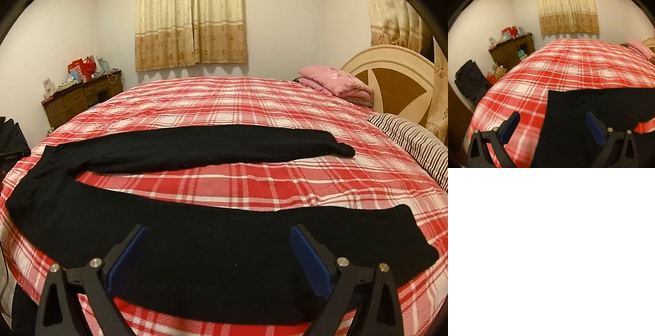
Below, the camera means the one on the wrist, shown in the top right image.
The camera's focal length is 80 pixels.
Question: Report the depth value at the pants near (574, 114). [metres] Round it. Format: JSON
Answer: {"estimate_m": 0.16}

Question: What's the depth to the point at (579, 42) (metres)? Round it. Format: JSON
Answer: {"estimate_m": 0.77}

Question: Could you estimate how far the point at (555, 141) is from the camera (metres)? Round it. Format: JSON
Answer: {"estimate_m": 0.13}

